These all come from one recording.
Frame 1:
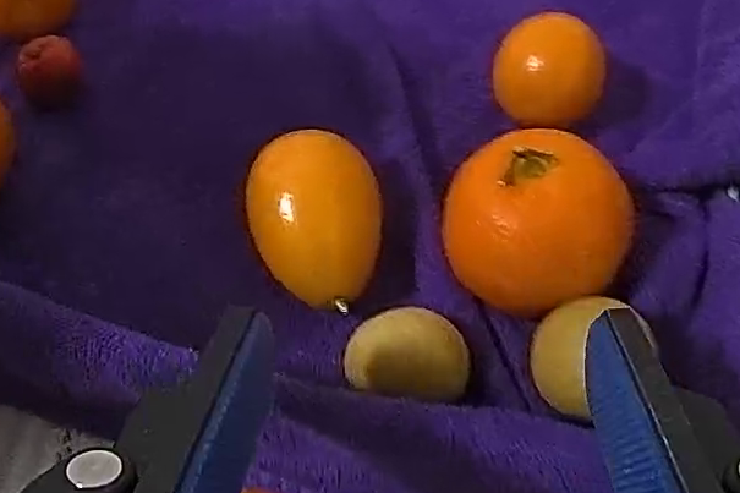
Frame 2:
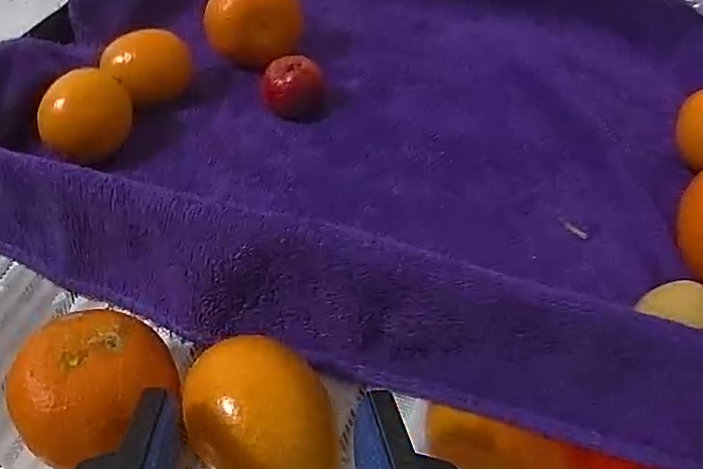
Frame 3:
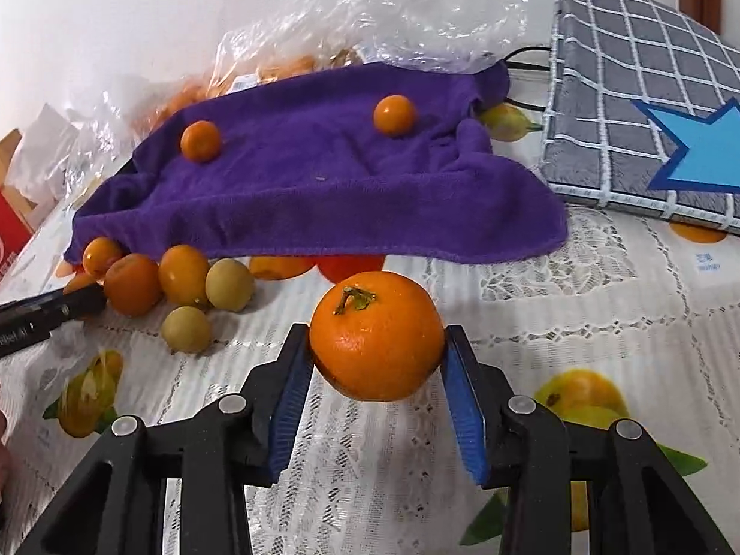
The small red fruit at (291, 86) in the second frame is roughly 1 inch across.
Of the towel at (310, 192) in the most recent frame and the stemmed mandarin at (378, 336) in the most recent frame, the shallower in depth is the stemmed mandarin.
